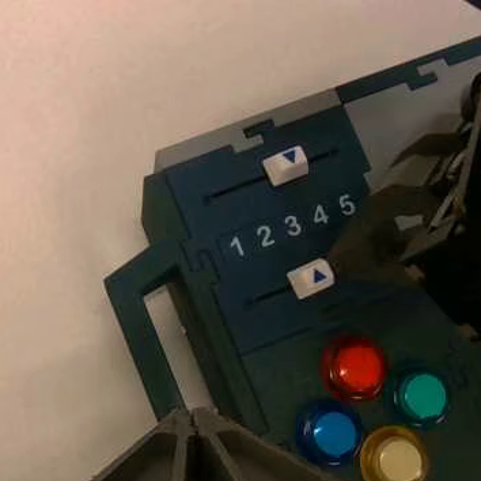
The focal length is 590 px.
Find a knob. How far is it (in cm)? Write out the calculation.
Pixel: (310, 279)
Edges: (291, 288), (331, 269)
Apparent span = sqrt((331 - 291)**2 + (288 - 269)**2) = 44 px
Physical span ~ 2.1 cm
Depth = focal length * physical span / apparent span = 590 * 2.1 / 44 = 28.2 cm
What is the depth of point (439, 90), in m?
0.307
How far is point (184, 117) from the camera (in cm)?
39.0
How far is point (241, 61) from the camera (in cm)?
39.6
